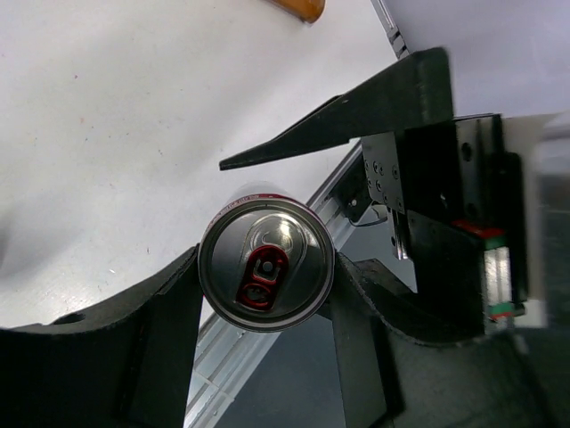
How wide do my fingers need to spread to hold the can? (in m)
0.050
Estimate how far from the lens the can is. (in m)
0.128
